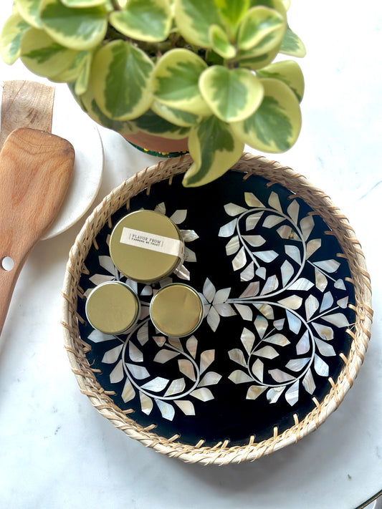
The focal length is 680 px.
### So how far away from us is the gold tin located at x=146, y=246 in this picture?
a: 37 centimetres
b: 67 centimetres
b

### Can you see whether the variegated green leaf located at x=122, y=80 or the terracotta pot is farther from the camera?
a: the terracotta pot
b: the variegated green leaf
a

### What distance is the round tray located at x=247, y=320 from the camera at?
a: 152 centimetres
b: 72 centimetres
b

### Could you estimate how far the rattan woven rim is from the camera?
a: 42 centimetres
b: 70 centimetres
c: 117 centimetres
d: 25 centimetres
b

